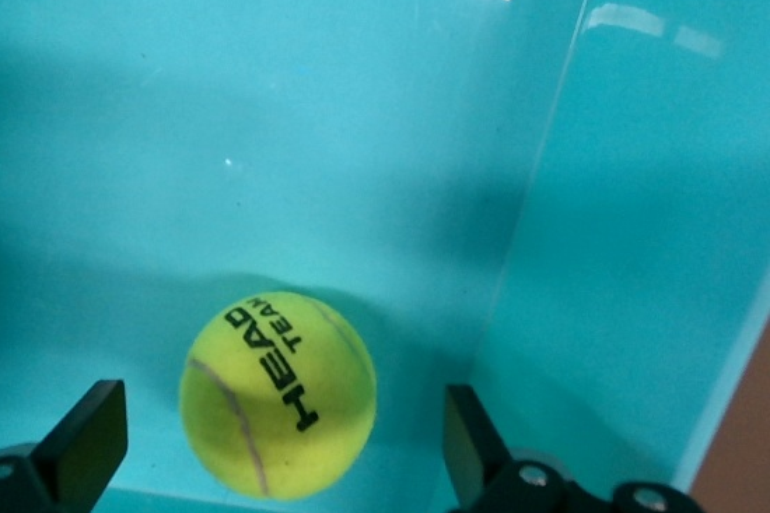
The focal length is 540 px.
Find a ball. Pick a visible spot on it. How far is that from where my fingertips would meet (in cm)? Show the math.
Where the fingertips would meet: at (289, 396), depth ≈ 16.4 cm
Ball: at (277, 393), depth ≈ 15.4 cm
Forward = object depth - fingertip depth = 15.4 - 16.4 = -1.0 cm
Right of the fingertips ≈ -0.3 cm
Down from the fingertips ≈ -0.4 cm
Straight-line distance = √(forward² + right² + down²) = √((-1.0)² + (-0.3)² + (-0.4)²) = 1.1 cm
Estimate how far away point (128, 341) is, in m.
0.212
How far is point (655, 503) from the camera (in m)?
0.094
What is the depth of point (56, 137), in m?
0.190
